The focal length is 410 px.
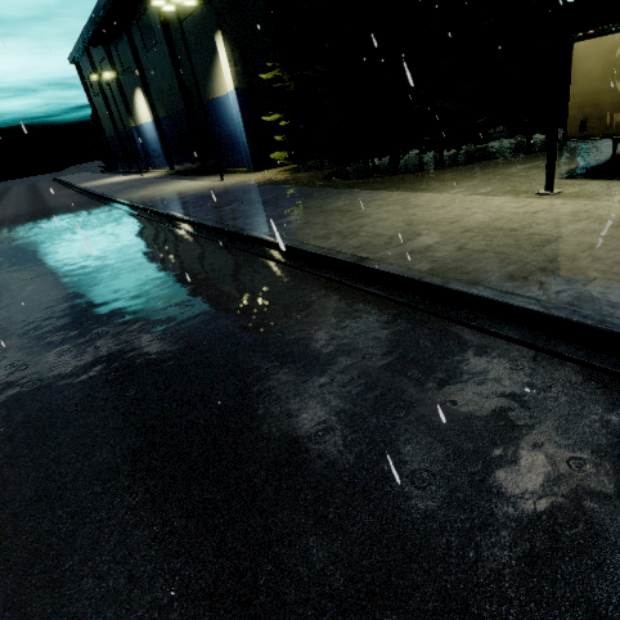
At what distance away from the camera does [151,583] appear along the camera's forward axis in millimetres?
3008

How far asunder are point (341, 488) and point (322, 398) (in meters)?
1.28

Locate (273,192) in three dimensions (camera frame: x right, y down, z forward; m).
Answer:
(-1.48, -5.07, 18.16)

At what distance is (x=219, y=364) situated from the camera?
18.8ft

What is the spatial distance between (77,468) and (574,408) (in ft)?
16.0

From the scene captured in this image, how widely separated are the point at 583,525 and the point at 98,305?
9.09 meters

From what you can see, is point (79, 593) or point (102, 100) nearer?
point (79, 593)

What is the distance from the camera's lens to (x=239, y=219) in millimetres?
13722

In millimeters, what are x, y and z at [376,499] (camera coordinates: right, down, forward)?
(538, 1509, 3198)

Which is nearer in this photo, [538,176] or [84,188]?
[538,176]

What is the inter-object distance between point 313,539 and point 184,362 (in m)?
3.59

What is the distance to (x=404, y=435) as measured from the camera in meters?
3.76

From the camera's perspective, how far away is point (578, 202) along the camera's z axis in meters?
8.63

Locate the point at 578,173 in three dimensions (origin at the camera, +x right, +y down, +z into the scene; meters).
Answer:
(8.32, -4.23, 12.05)

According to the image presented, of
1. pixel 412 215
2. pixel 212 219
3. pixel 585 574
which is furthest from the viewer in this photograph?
pixel 212 219

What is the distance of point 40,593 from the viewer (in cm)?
315

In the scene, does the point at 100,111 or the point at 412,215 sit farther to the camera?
the point at 100,111

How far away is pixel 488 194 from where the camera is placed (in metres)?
11.5

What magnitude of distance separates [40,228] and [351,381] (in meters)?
22.7

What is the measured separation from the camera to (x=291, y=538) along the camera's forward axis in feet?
10.1

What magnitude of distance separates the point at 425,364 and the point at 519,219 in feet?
17.6

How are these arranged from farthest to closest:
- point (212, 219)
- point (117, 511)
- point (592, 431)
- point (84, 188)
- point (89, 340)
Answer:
point (84, 188) > point (212, 219) > point (89, 340) > point (117, 511) > point (592, 431)

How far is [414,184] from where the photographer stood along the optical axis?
14975mm
